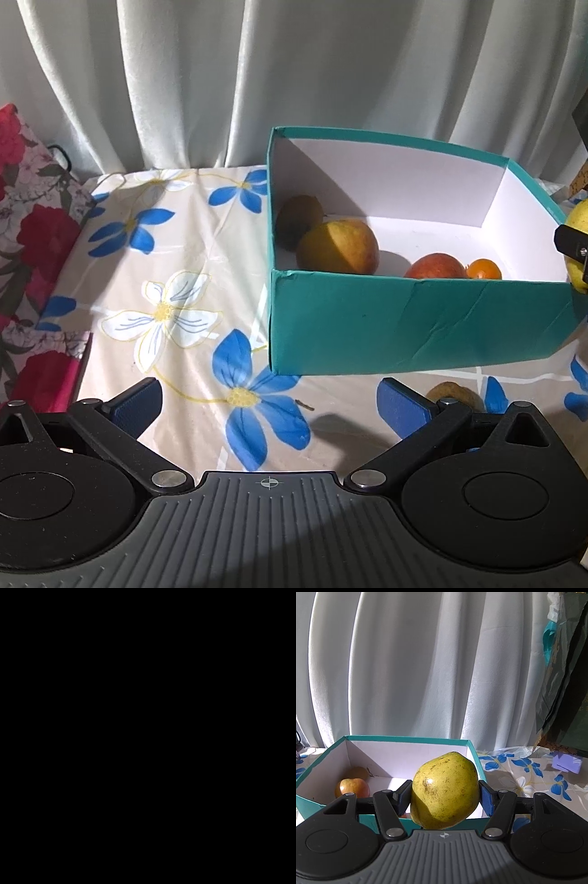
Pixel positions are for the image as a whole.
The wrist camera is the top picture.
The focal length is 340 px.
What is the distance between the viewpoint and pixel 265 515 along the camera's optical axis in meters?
0.05

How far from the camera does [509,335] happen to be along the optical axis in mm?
223

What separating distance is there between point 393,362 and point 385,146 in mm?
218

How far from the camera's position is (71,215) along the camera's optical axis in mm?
329

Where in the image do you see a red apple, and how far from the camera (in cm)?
(435, 268), 25.0 cm

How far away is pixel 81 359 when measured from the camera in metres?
0.24

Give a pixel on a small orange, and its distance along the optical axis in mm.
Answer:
(486, 270), 288 mm

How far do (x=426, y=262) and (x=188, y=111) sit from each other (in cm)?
33.8

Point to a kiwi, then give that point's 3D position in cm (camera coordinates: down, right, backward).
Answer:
(297, 217), at (-7.5, 0.5, -32.8)

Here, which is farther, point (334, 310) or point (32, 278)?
point (32, 278)

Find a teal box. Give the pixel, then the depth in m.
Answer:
(403, 326), 0.203 m

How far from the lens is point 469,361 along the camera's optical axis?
0.25m

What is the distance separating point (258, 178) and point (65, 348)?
0.32 m

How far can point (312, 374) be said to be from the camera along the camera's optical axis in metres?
0.25

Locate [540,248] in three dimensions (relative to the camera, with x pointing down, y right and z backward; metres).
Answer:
(-0.048, 0.264, -0.287)

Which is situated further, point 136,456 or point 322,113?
point 322,113

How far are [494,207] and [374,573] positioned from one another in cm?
43.6

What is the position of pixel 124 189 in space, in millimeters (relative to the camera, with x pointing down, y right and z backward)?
(-146, -232, -410)

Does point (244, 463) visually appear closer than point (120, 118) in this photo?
Yes

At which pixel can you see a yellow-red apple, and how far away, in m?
(338, 246), 0.258 m

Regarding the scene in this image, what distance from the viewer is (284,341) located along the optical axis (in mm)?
214

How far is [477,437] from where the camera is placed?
0.259ft
